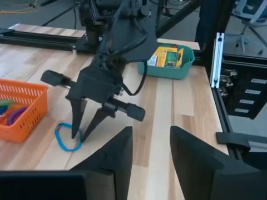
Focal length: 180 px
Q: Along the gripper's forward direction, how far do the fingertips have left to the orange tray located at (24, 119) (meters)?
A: 0.177 meters
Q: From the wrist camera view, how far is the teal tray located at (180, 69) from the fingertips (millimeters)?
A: 395 millimeters
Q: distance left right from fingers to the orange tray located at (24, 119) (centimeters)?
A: 20.1 centimeters left
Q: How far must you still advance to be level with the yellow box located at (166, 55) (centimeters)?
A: 42.4 centimeters
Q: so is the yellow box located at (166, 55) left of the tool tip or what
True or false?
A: False
